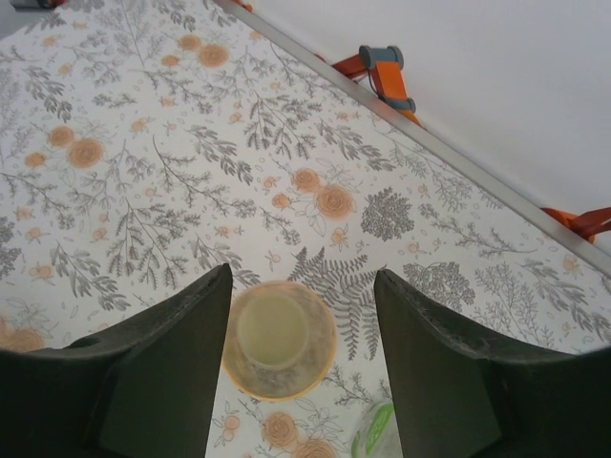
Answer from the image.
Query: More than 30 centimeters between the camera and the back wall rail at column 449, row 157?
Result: yes
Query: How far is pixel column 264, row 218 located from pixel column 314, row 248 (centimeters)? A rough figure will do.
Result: roughly 6 centimeters
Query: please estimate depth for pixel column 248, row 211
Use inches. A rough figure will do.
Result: Close to 16 inches.
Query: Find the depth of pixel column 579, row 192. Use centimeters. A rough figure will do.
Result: Maybe 39 centimeters.
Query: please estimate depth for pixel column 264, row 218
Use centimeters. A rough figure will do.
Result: Its depth is about 41 centimeters.
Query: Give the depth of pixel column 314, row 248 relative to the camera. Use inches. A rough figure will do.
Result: That's 16 inches.
